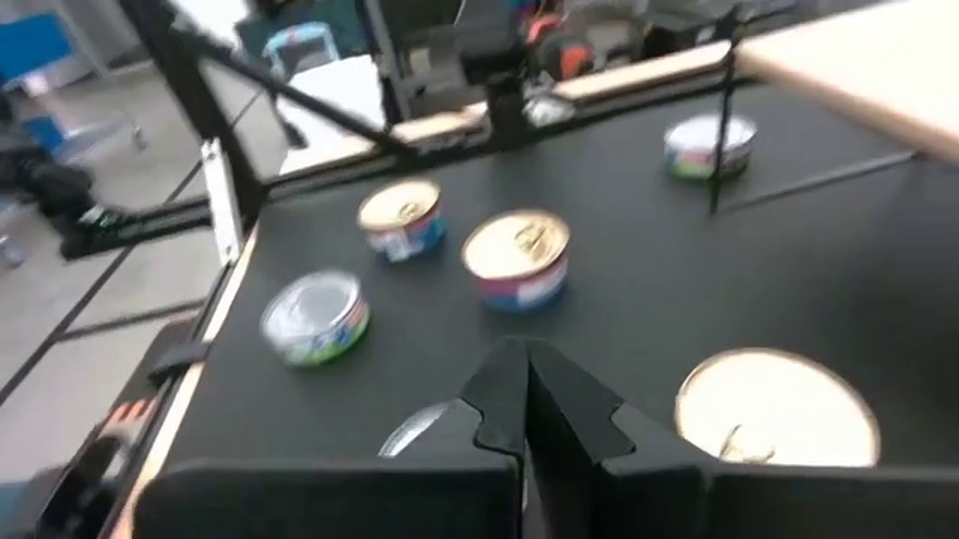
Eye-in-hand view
Query: Determine the axial distance between the fingertips and the blue-labelled tin at (x=400, y=219). Round it. Write numbers in words.
Result: thirty-six centimetres
Query: quick check: the blue-labelled tin at (x=400, y=219) left or right of the tool tip
Result: left
